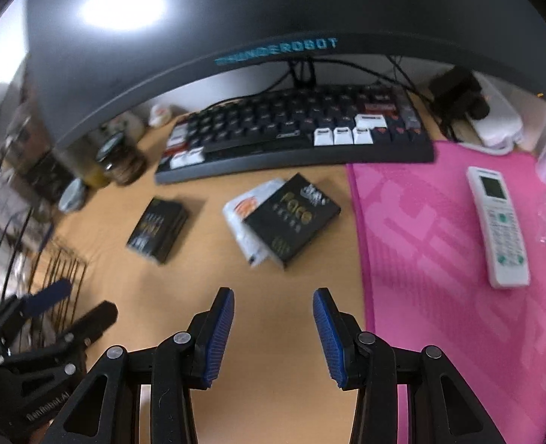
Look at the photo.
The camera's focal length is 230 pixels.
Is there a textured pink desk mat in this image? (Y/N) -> Y
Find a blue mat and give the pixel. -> I can't tell, because I don't see any blue mat.
